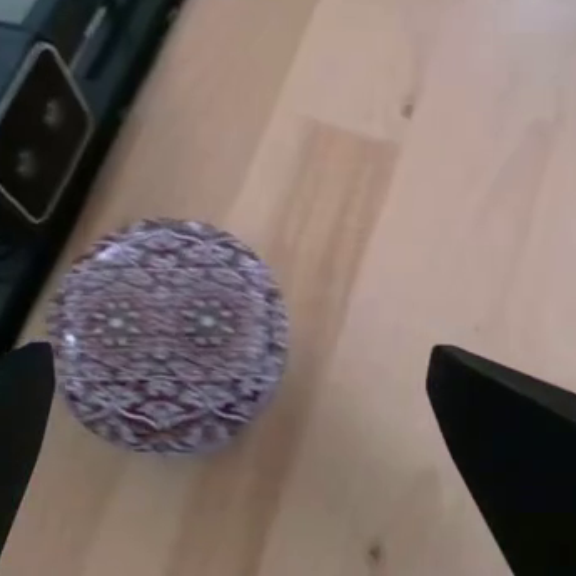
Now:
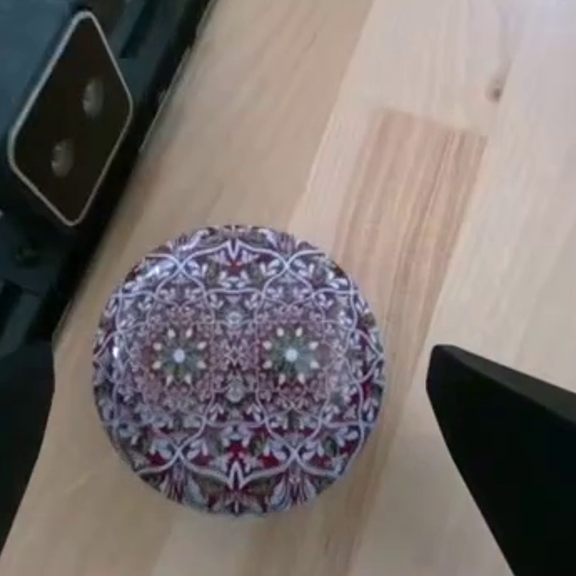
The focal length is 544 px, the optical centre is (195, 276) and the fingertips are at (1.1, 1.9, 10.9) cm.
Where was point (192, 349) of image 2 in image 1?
[127, 317]
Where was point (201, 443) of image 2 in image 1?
[132, 393]
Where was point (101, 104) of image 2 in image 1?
[61, 118]
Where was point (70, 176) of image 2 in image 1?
[35, 179]
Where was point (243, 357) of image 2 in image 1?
[169, 324]
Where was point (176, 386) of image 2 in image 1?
[113, 347]
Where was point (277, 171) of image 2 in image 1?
[219, 176]
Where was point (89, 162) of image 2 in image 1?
[51, 168]
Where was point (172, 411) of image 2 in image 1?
[110, 368]
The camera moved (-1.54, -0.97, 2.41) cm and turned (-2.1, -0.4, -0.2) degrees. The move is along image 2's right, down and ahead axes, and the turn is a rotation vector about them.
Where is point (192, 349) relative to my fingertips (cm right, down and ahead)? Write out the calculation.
In image 1: (127, 317)
Lens distortion: small
Without the rotation = (127, 317) rotated by (2.1, 0.4, 0.2) degrees = (131, 297)
Shift in x = 131 - 192 = -61 px
Pixels from centre = 131 - 195 = -64 px
Depth = (focal length * move right - pixels from centre * move ahead) / shift = (544 * (-1.54) - (-64) * 2.41) / (-61) = (-837.76 - (-154.24)) / (-61) = -683.52 / (-61) = 11.2 cm
Right of the camera = (x - centre x) * depth / focal length = (192 - 195) * 11.2 / 544 = -0.1 cm
Down from the camera = (y - centre y) * depth / focal length = (349 - 276) * 11.2 / 544 = 1.5 cm
Offset = (right, down, depth) - fingertips = (-0.1, 1.5, 11.2) - (1.1, 1.9, 10.9) = (-1.2, -0.4, 0.3) cm
Between the fingers? yes
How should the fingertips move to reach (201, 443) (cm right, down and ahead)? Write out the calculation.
In image 1: (132, 393)
Lens distortion: small
Without the rotation = (132, 393) rotated by (2.1, 0.4, 0.2) degrees = (136, 372)
Shift in y = 372 - 443 = -71 px
Pixels from centre = 372 - 276 = 96 px
Depth = (focal length * move down - pixels from centre * move ahead) / shift = (544 * (-0.97) - 96 * 2.41) / (-71) = (-527.68 - 231.36) / (-71) = -759.04 / (-71) = 10.7 cm
Right of the camera = (x - centre x) * depth / focal length = (201 - 195) * 10.7 / 544 = 0.1 cm
Down from the camera = (y - centre y) * depth / focal length = (443 - 276) * 10.7 / 544 = 3.3 cm
Offset = (right, down, depth) - fingertips = (0.1, 3.3, 10.7) - (1.1, 1.9, 10.9) = (-1.0, 1.4, -0.2) cm
Between the fingers? maybe
